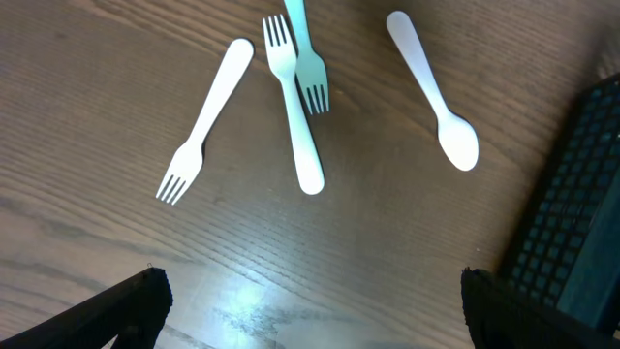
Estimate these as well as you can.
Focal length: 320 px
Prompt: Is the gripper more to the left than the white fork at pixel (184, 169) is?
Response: No

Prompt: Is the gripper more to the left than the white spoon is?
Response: Yes

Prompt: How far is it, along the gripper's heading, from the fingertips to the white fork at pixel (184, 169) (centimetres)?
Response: 18.6 cm

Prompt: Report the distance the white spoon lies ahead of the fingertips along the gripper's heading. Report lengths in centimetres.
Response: 20.4 cm

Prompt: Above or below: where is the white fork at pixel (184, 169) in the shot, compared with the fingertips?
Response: Above

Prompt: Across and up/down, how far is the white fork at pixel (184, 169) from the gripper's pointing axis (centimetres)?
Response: 11.5 cm to the left, then 4.8 cm down

